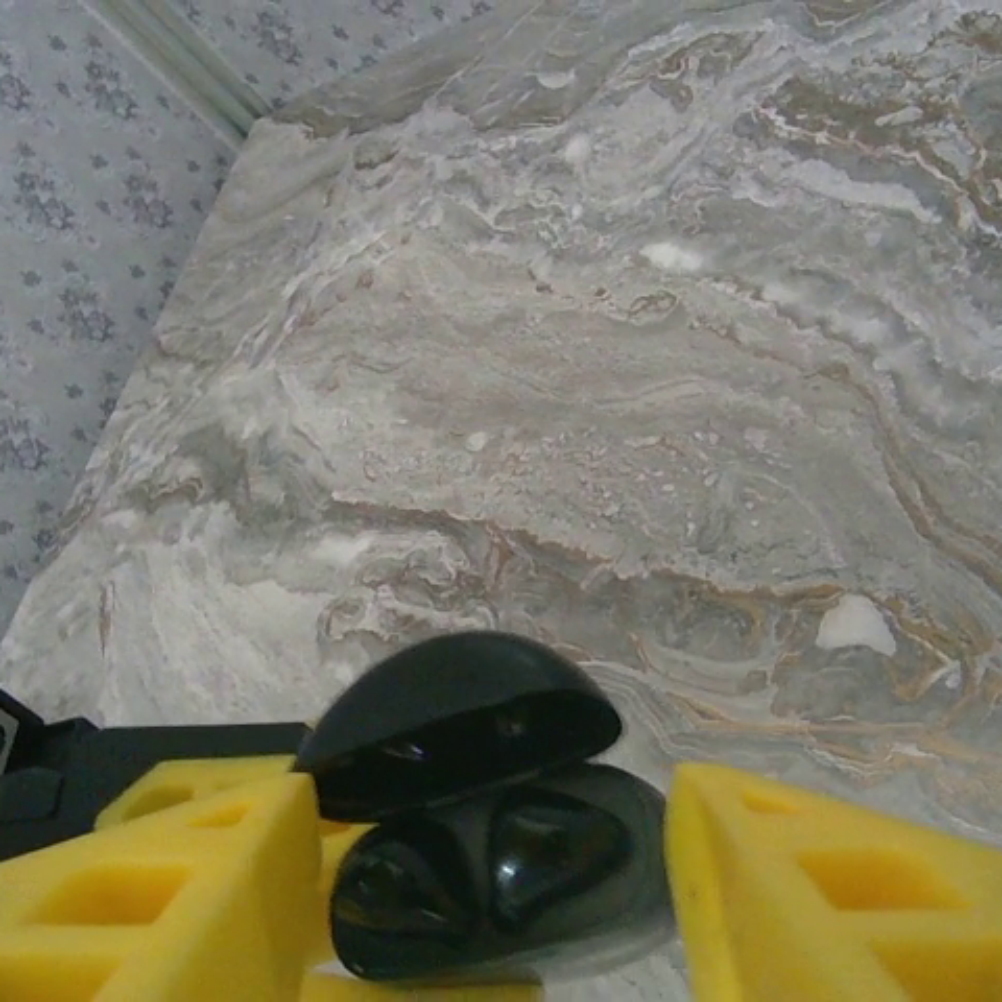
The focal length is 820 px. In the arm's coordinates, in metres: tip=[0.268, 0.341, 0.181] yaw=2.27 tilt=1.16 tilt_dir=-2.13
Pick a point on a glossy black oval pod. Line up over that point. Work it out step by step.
Glossy black oval pod: at (508, 865)
Spot straight below the gripper: (500, 812)
Gap right in the image ≈ 0.000 m
Gap up in the image ≈ -0.006 m
Image right, in the arm's axes = (cos(yaw), sin(yaw)) = (cos(2.27), sin(2.27)) = (-0.644, 0.765)
Image up, in the arm's axes = (-sin(yaw), cos(yaw)) = (-0.765, -0.644)
Move = gap right · image right + gap up · image up = 0.000 · (-0.644, 0.765) + (-0.006) · (-0.765, -0.644) = (0.005, 0.004) m
Goal = tip + move = (0.268, 0.341) + (0.005, 0.004) = (0.273, 0.345) m
Distance to move = √(0.005² + 0.004²) = 0.006 m
Lined up to begin with (within 0.02 m)? 0.006 < 0.02, so yes
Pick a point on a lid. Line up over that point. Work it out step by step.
Lid: at (462, 714)
Spot straight below the gripper: (500, 812)
Gap right in the image ≈ 0.002 m
Gap up in the image ≈ 0.009 m
Image right, in the arm's axes = (cos(yaw), sin(yaw)) = (cos(2.27), sin(2.27)) = (-0.644, 0.765)
Image up, in the arm's axes = (-sin(yaw), cos(yaw)) = (-0.765, -0.644)
Move = gap right · image right + gap up · image up = 0.002 · (-0.644, 0.765) + 0.009 · (-0.765, -0.644) = (-0.008, -0.004) m
Goal = tip + move = (0.268, 0.341) + (-0.008, -0.004) = (0.260, 0.337) m
Distance to move = √((-0.008)² + (-0.004)²) = 0.009 m
Lined up to begin with (within 0.02 m)? 0.009 < 0.02, so yes
